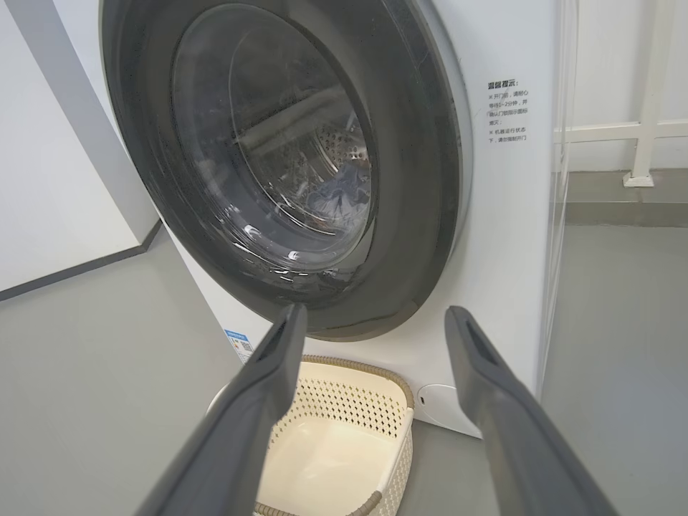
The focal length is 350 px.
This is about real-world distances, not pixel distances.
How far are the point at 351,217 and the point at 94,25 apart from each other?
40.1 cm

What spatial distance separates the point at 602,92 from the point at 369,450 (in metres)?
1.036

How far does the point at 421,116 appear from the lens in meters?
0.249

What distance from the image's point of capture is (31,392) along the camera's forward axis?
926 mm

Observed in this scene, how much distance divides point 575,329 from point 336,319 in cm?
52.6

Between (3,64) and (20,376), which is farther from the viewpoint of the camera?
(3,64)

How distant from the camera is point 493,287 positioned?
354 mm

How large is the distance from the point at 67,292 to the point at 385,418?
152.3 centimetres

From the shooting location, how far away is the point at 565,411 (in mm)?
530

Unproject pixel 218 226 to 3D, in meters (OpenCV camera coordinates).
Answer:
(-0.178, -0.046, 0.515)

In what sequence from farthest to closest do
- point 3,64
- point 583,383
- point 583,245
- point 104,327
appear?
point 3,64 → point 104,327 → point 583,245 → point 583,383

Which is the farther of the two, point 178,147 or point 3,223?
point 3,223

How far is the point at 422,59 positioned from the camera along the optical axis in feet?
0.767

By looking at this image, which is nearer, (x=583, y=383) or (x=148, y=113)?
(x=148, y=113)

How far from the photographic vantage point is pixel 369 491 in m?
0.505

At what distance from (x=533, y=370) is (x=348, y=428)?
33.6 cm

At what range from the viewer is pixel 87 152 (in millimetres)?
1508

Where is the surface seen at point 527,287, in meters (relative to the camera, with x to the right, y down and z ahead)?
(0.179, 0.029, 0.334)

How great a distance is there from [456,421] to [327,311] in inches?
10.31

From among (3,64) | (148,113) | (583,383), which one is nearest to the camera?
(148,113)

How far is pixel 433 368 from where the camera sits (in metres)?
0.467

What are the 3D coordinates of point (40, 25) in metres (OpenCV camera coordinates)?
(-1.175, -0.900, 1.356)

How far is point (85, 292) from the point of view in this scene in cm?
142.3
